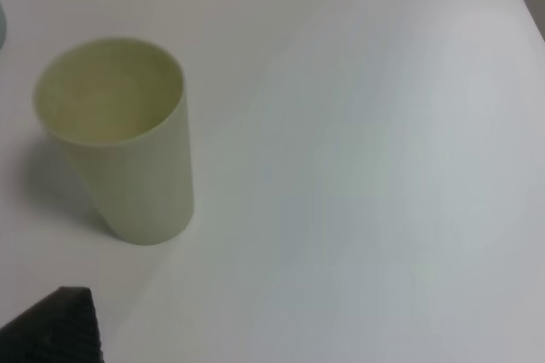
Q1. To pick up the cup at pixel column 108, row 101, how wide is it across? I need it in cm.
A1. roughly 6.1 centimeters

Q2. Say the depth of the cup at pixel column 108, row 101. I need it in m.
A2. The cup at pixel column 108, row 101 sits about 0.353 meters away.

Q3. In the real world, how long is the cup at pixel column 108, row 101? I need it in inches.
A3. It's 4.5 inches long.

